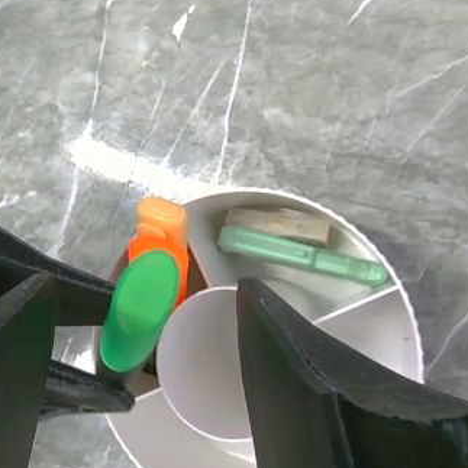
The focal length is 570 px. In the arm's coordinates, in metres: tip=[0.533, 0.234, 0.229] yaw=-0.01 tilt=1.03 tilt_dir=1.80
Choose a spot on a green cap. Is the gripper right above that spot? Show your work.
Green cap: at (141, 302)
Where the gripper would land: (142, 289)
Offset right in the picture: about 0.001 m
Offset up in the picture: about -0.003 m
Picture right, in the arm's axes = (cos(yaw), sin(yaw)) = (cos(-0.01), sin(-0.01)) = (1.000, -0.010)
Picture up, in the arm's axes = (-sin(yaw), cos(yaw)) = (0.010, 1.000)
Move = offset right * picture right + offset up * picture up = 0.001 * (1.000, -0.010) + (-0.003) * (0.010, 1.000) = (0.001, -0.003) m
Target = tip + move = (0.533, 0.234) + (0.001, -0.003) = (0.534, 0.231) m
Distance to move = sqrt(0.001^2 + (-0.003)^2) = 0.003 m
Lined up (within 0.02 m)? 0.003 < 0.02, so yes
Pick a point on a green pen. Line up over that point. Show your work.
Green pen: at (304, 254)
Where the gripper would land: (142, 289)
Offset right in the picture: about 0.021 m
Offset up in the picture: about 0.015 m
Picture right, in the arm's axes = (cos(yaw), sin(yaw)) = (cos(-0.01), sin(-0.01)) = (1.000, -0.010)
Picture up, in the arm's axes = (-sin(yaw), cos(yaw)) = (0.010, 1.000)
Move = offset right * picture right + offset up * picture up = 0.021 * (1.000, -0.010) + 0.015 * (0.010, 1.000) = (0.021, 0.015) m
Target = tip + move = (0.533, 0.234) + (0.021, 0.015) = (0.554, 0.249) m
Distance to move = sqrt(0.021^2 + 0.015^2) = 0.026 m
Lined up already (within 0.02 m)? 0.026 >= 0.02, so no
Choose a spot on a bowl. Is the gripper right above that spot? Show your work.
Bowl: at (196, 454)
Where the gripper would land: (142, 289)
Offset right in the picture: about -0.036 m (as if seen from straight overhead; perspective puts the point's pixel right of the landing spot)
Offset up in the picture: about -0.086 m
Picture right, in the arm's axes = (cos(yaw), sin(yaw)) = (cos(-0.01), sin(-0.01)) = (1.000, -0.010)
Picture up, in the arm's axes = (-sin(yaw), cos(yaw)) = (0.010, 1.000)
Move = offset right * picture right + offset up * picture up = -0.036 * (1.000, -0.010) + (-0.086) * (0.010, 1.000) = (-0.037, -0.086) m
Target = tip + move = (0.533, 0.234) + (-0.037, -0.086) = (0.496, 0.148) m
Distance to move = sqrt((-0.037)^2 + (-0.086)^2) = 0.094 m
Lined up (within 0.02 m)? 0.094 >= 0.02, so no
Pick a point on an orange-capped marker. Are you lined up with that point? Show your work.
Orange-capped marker: at (164, 236)
Where the gripper would land: (142, 289)
Offset right in the picture: about -0.029 m (as if seen from straight overhead; perspective puts the point's pixel right of the landing spot)
Offset up in the picture: about 0.021 m
Picture right, in the arm's axes = (cos(yaw), sin(yaw)) = (cos(-0.01), sin(-0.01)) = (1.000, -0.010)
Picture up, in the arm's axes = (-sin(yaw), cos(yaw)) = (0.010, 1.000)
Move = offset right * picture right + offset up * picture up = -0.029 * (1.000, -0.010) + 0.021 * (0.010, 1.000) = (-0.029, 0.021) m
Target = tip + move = (0.533, 0.234) + (-0.029, 0.021) = (0.504, 0.255) m
Distance to move = sqrt((-0.029)^2 + 0.021^2) = 0.036 m
Lined up (within 0.02 m)? 0.036 >= 0.02, so no
